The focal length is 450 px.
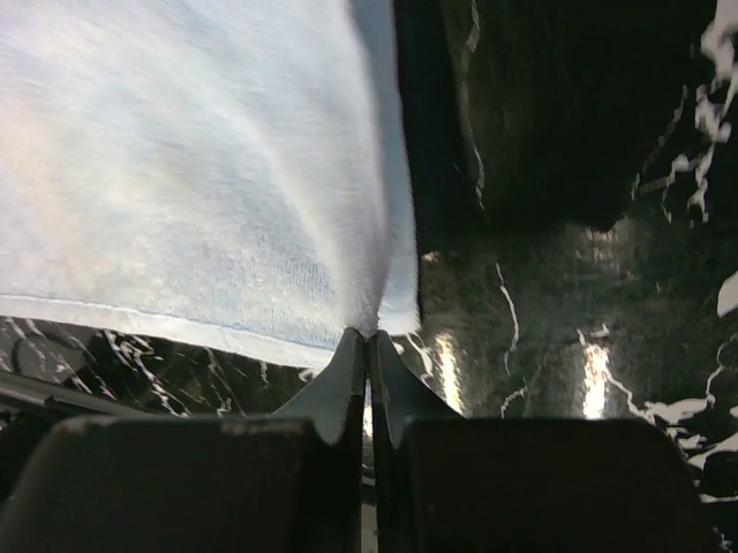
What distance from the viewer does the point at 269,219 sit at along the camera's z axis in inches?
6.84

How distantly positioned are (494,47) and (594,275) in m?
0.080

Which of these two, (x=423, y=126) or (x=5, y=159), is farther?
(x=5, y=159)

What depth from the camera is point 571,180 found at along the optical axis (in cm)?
13.8

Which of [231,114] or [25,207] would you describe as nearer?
[231,114]

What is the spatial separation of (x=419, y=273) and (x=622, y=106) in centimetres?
8.9

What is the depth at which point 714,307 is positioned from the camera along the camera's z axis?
14.1 centimetres

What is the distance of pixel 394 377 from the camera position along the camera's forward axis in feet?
0.332

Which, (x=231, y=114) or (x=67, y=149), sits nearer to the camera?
(x=231, y=114)

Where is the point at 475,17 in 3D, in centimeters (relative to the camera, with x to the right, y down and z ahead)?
(2.8, -7.3, 12.4)

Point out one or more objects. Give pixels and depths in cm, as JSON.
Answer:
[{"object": "cloth", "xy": [196, 172], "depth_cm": 17.6}]

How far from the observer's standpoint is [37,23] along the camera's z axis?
17.2 cm

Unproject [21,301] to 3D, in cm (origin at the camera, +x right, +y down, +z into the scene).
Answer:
(-21.4, 1.2, 27.2)

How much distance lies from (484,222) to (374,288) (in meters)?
0.046

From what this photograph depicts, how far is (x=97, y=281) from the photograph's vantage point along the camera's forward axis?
236 millimetres

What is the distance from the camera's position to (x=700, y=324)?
0.145 metres

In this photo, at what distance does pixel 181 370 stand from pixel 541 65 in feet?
0.928

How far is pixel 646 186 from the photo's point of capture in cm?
13.0
